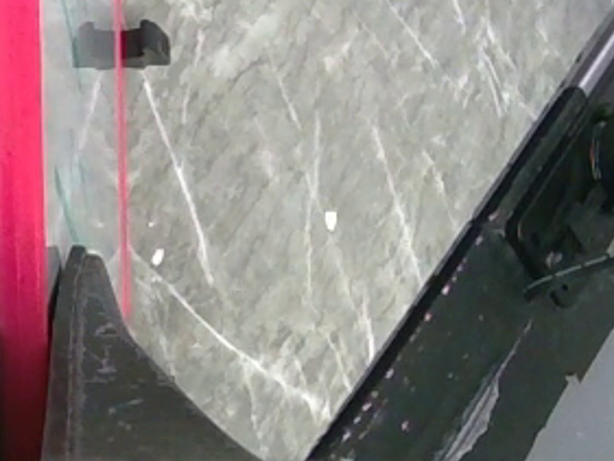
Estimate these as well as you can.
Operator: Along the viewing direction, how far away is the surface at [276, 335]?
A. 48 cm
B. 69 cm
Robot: A.
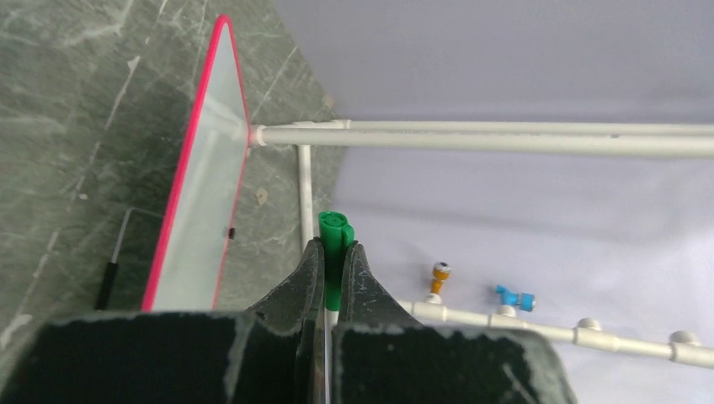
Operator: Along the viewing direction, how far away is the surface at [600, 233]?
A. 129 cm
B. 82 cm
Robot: B.
